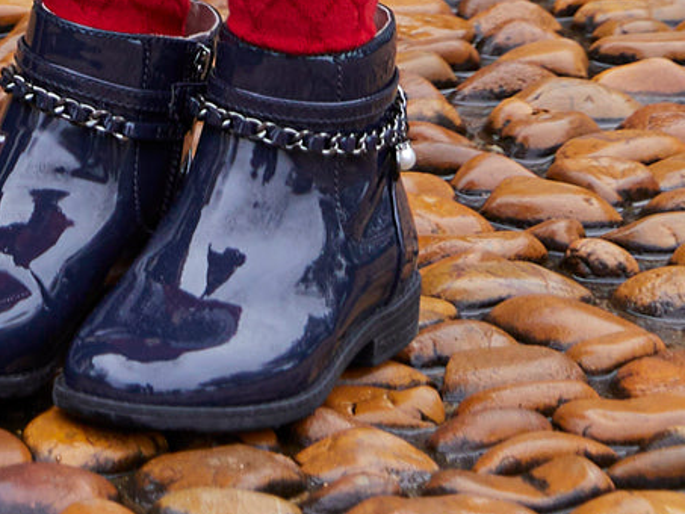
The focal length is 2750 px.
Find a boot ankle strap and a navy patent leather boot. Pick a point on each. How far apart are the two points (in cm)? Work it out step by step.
Boot ankle strap: pixel (312, 136), depth: about 117.2 cm
Navy patent leather boot: pixel (265, 253), depth: about 117.3 cm
Offset in the image plane: about 5.4 cm
Depth offset = 117.3 - 117.2 = 0.1 cm
Total distance = sqrt(offset in the image plane^2 + depth offset^2) = sqrt(5.4^2 + 0.1^2) = 5.4 cm
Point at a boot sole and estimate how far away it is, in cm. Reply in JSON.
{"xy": [262, 413], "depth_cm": 114.8}
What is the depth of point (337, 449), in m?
1.139
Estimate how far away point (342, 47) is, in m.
1.172
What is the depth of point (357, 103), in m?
1.180
